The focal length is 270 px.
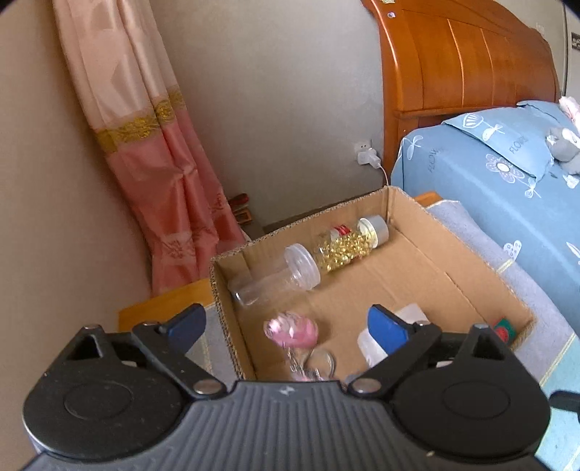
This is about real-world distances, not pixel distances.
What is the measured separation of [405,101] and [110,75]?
86.3cm

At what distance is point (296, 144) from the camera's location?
969mm

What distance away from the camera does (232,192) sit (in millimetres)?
1004

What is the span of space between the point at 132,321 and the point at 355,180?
1062mm

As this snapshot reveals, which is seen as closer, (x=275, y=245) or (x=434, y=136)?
(x=275, y=245)

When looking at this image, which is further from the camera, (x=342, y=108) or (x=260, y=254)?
(x=342, y=108)

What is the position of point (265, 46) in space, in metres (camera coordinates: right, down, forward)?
(-0.069, -0.637, 0.705)

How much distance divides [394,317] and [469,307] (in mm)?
207

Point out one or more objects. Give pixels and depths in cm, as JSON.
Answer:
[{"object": "pink keychain charm", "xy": [292, 332], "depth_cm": 24.5}, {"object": "pink curtain", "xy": [163, 163], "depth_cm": 54.0}, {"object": "cardboard box", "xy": [432, 250], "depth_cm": 29.4}]

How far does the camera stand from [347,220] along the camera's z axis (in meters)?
0.33

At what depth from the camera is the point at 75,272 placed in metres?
0.33

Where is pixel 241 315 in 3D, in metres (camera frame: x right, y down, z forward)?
(-0.052, 0.081, 0.295)

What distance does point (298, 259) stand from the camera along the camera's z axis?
0.28 m

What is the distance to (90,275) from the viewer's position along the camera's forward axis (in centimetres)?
36.8

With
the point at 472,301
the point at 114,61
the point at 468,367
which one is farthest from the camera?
the point at 114,61

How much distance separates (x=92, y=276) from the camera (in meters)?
0.38

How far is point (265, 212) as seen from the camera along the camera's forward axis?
1.12 m

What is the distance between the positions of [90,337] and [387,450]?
0.10m
